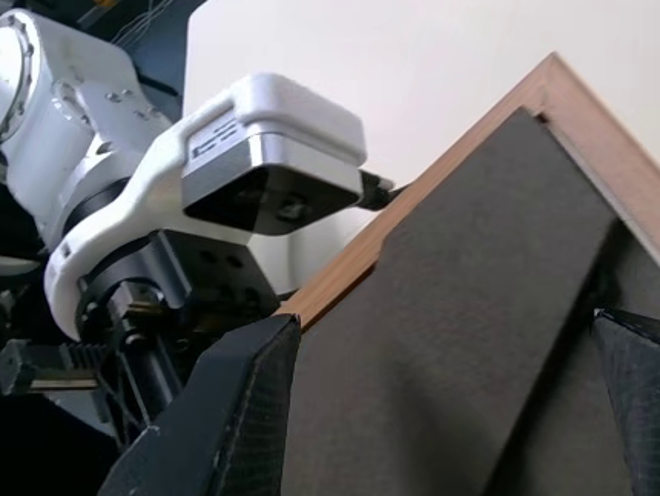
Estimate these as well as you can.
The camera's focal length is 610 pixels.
Relative to pixel (157,145), pixel (100,91) is further back by 0.060m.
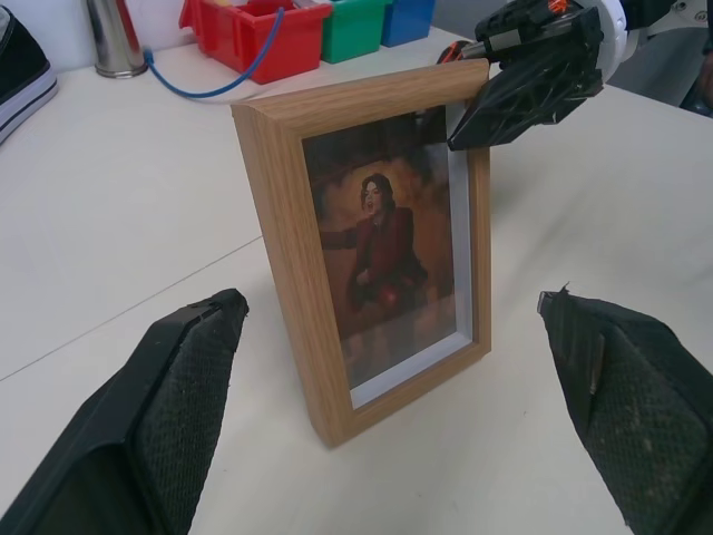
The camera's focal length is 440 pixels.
Relative to pixel (440,300), pixel (216,44) is further back by 0.347m.
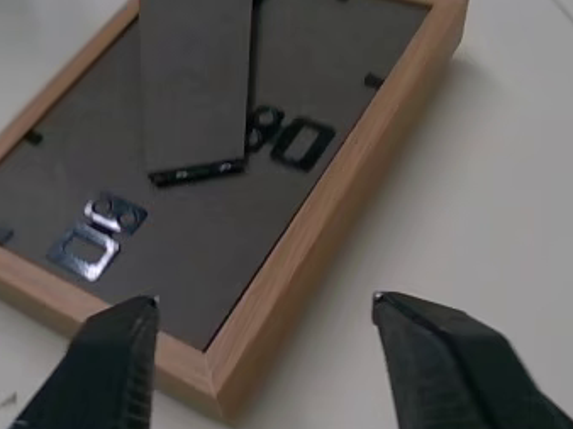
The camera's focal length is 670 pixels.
Relative to pixel (136,143), pixel (494,72) is further back by 0.043m.
